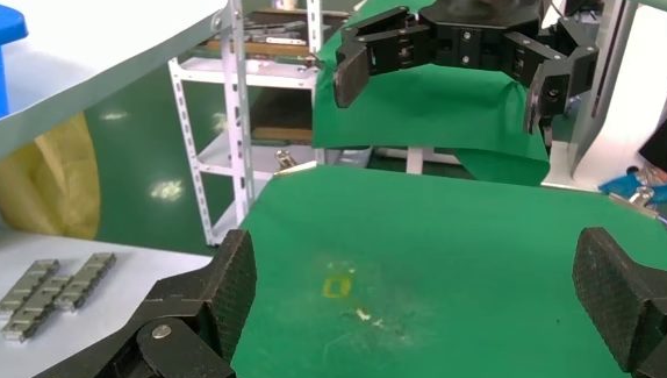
How far away from the viewer does the spot at (640, 136) sit in mm? Approximately 1673 millimeters
How far off is the spot at (593, 120) from whoever took this picture in mm? Approximately 1744 millimeters
Say whether the spot at (352, 315) sits closer to the lens than the spot at (129, 208) does. Yep
Which object, the spot at (517, 225) or the spot at (388, 276), has more distance to the camera? The spot at (517, 225)
The spot at (41, 311) is how far from the camera in mm? Approximately 680 millimeters
